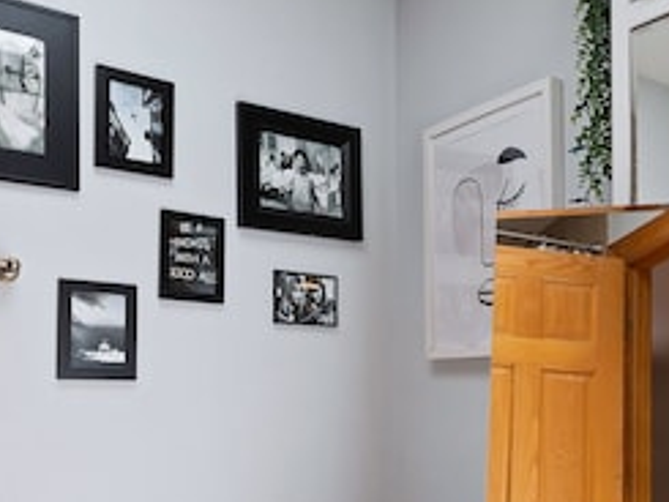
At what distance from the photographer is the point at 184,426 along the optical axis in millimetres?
1920

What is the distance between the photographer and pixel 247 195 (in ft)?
6.85

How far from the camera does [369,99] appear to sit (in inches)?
92.8

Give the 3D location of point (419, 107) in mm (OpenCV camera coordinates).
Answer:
(246, -385, 2287)

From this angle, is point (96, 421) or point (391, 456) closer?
point (96, 421)

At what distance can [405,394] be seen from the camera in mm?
2186

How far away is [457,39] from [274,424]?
3.66ft

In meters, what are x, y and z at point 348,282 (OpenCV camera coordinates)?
(0.05, 0.10, 2.23)

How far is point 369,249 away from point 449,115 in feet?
1.39

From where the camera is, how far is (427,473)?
2070 millimetres

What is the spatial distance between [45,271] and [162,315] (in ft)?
0.89

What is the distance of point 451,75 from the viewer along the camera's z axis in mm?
2174

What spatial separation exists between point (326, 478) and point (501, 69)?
1.15 m

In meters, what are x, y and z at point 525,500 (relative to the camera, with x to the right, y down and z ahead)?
(0.36, 0.47, 1.41)

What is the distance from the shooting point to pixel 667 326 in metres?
1.33

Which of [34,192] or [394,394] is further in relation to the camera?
[394,394]

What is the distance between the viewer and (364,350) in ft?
7.30

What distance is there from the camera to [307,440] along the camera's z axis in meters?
2.09

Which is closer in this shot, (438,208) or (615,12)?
(615,12)

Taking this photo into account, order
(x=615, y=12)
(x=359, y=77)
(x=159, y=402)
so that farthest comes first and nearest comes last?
(x=359, y=77)
(x=159, y=402)
(x=615, y=12)

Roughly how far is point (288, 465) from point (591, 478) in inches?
36.3

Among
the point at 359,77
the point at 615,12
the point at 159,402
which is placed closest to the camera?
the point at 615,12

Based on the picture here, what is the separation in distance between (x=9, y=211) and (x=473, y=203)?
1054 millimetres
